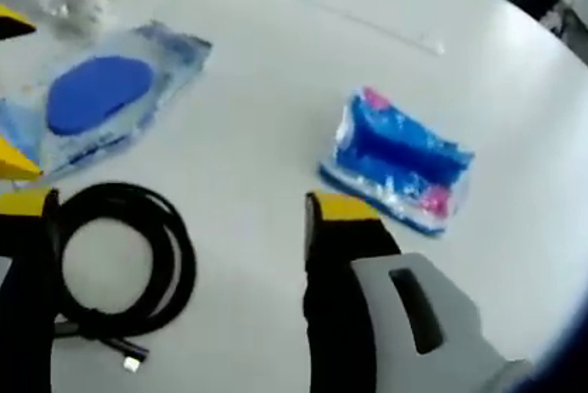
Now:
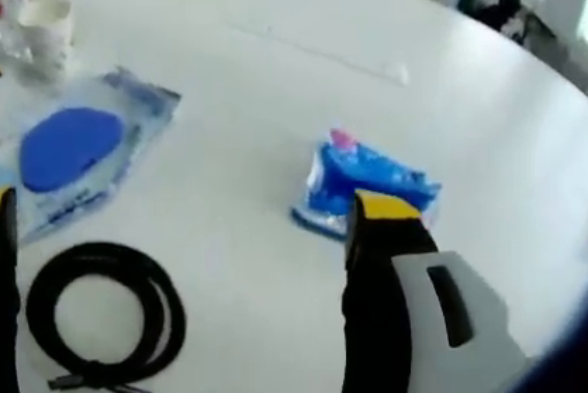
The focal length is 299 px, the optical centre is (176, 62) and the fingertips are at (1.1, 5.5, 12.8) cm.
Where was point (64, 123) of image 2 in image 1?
[94, 70]
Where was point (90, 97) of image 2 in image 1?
[123, 47]
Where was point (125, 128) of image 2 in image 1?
[155, 76]
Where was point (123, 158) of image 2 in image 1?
[150, 103]
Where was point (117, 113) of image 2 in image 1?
[148, 61]
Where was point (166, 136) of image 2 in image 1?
[197, 86]
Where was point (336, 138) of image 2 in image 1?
[369, 98]
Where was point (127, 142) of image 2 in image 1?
[156, 89]
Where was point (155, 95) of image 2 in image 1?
[187, 44]
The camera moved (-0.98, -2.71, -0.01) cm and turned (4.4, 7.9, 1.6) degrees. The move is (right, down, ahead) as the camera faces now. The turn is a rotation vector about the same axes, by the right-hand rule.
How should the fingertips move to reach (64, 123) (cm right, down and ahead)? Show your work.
In image 1: (94, 70)
Lens distortion: too large to triangulate
Estimated depth ≈ 27.5 cm
Right of the camera ≈ -11.0 cm
Down from the camera ≈ 6.0 cm
From the fingertips = (right, down, depth) − fingertips = (-11.0, 6.0, 27.5) − (1.1, 5.5, 12.8) = (-12.1, 0.5, 14.7) cm
Is that point where the fingertips would close? no
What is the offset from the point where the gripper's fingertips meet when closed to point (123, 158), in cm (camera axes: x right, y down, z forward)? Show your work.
In image 1: (150, 103)
Lens distortion: too large to triangulate
Estimated depth ≈ 25.1 cm
Right of the camera ≈ -4.7 cm
Down from the camera ≈ 8.5 cm
From the fingertips = (right, down, depth) − fingertips = (-4.7, 8.5, 25.1) − (1.1, 5.5, 12.8) = (-5.8, 3.0, 12.3) cm
Is that point where the fingertips would close? no
